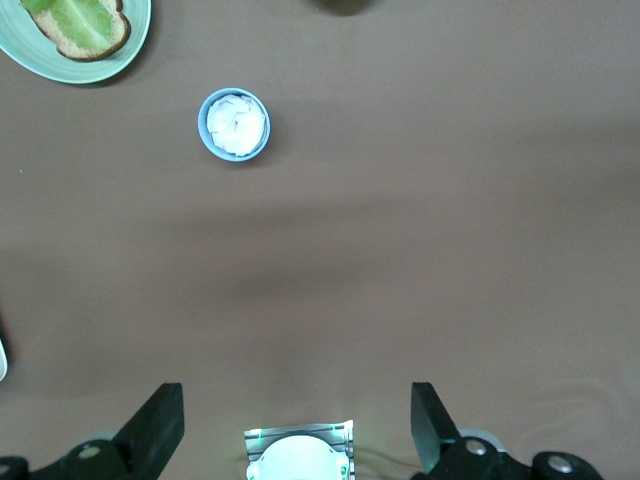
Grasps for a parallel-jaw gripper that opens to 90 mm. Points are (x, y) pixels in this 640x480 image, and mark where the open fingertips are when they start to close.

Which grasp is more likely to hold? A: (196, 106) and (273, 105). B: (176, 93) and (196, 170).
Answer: A

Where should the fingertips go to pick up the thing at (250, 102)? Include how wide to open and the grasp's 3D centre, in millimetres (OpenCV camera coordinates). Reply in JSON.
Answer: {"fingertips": [[231, 86], [247, 161]], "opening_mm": 89, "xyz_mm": [-103, -147, 476]}

